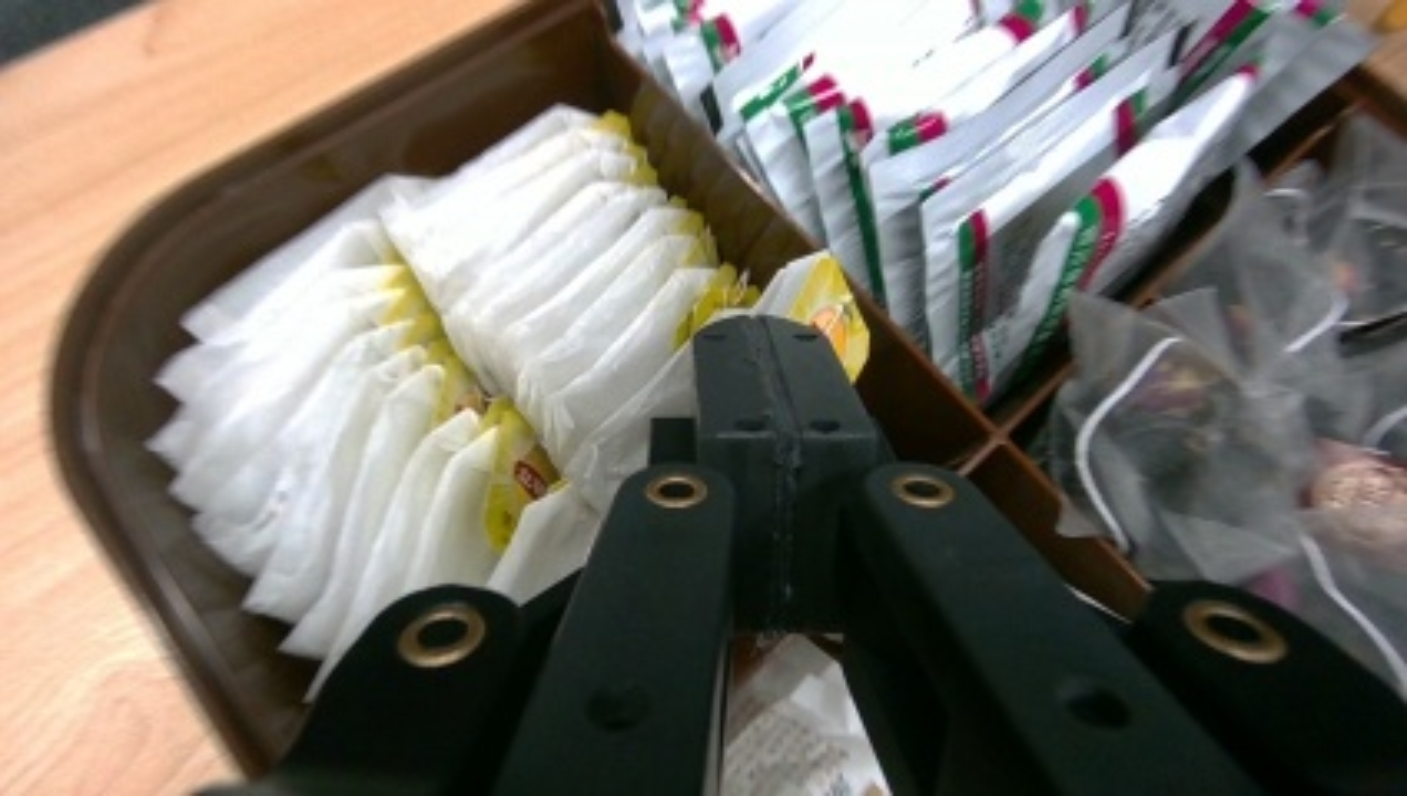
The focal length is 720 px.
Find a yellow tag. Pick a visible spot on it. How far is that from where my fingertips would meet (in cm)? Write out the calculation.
Where the fingertips would meet: at (768, 411), depth ≈ 11.2 cm
Yellow tag: at (525, 472), depth ≈ 14.8 cm
Ahead = object depth - fingertip depth = 14.8 - 11.2 = 3.6 cm
Right of the fingertips ≈ -4.6 cm
Down from the fingertips ≈ 1.3 cm
Straight-line distance = √(ahead² + right² + down²) = √(3.6² + (-4.6)² + 1.3²) = 6.0 cm
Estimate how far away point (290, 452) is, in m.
0.13
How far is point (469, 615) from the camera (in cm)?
6.2
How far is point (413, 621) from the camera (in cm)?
6.2
